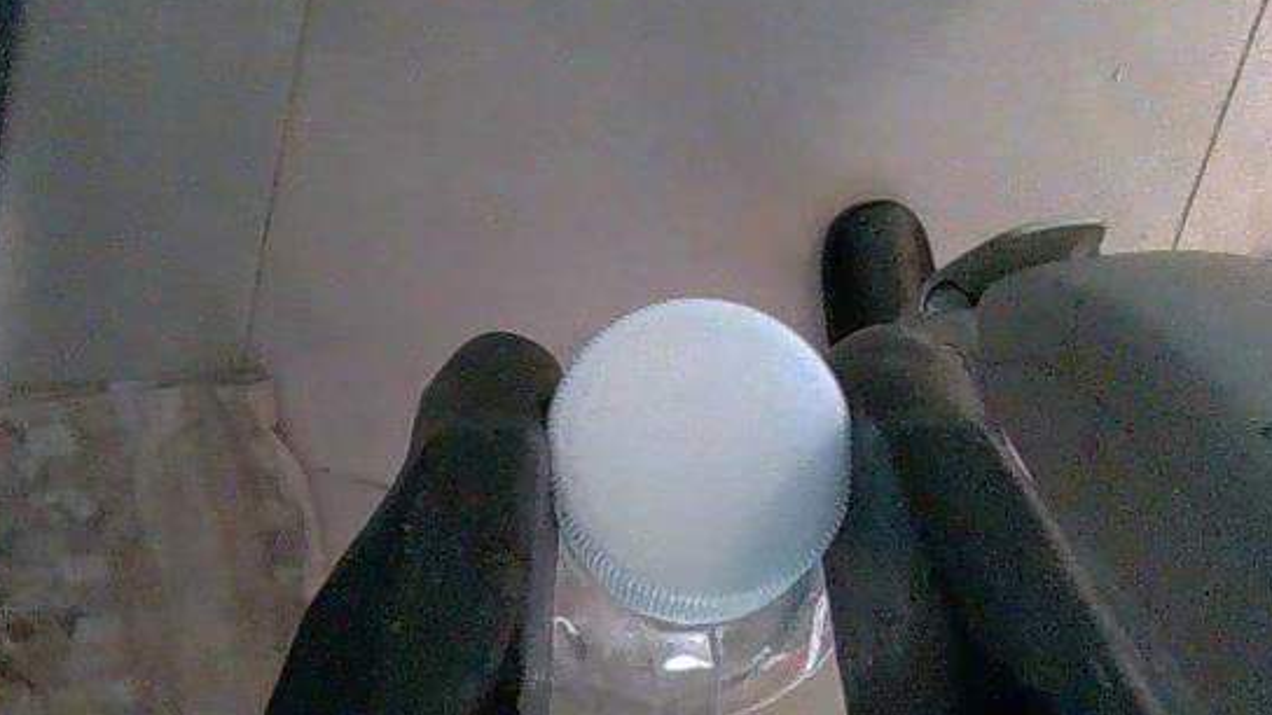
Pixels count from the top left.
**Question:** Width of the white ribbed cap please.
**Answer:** Around 26 millimeters across.

